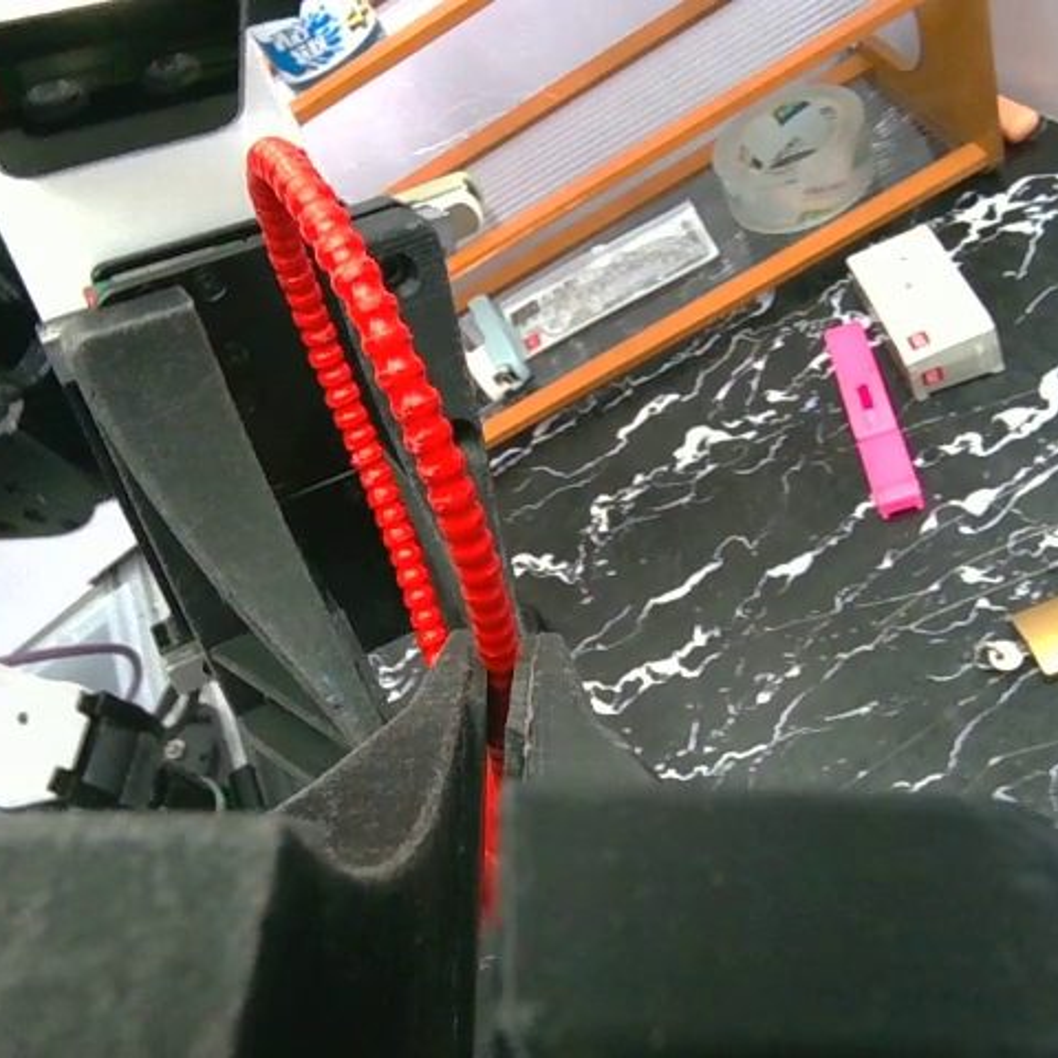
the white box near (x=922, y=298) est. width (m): 0.06
